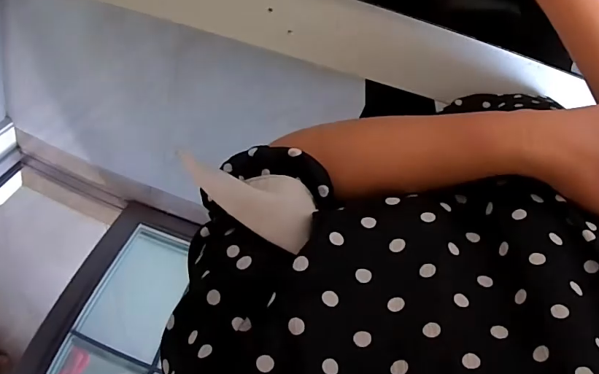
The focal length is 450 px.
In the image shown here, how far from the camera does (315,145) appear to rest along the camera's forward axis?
295 mm

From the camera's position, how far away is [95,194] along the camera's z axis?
1.681 m

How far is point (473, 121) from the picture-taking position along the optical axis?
0.779ft

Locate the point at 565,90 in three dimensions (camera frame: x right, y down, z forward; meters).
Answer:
(0.280, -0.102, 0.406)

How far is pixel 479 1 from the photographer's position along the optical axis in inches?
27.72

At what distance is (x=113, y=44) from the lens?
141.5 cm

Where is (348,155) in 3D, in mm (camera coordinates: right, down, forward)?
(30, -19, 278)

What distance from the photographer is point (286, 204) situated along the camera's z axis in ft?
0.876

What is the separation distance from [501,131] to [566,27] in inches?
6.04

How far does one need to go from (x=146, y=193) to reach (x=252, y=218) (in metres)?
1.458

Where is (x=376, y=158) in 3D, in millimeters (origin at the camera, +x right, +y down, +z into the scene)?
(47, -17, 269)

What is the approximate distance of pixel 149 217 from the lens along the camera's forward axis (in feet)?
5.319

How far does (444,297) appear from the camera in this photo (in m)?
0.208

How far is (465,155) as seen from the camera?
0.242 metres
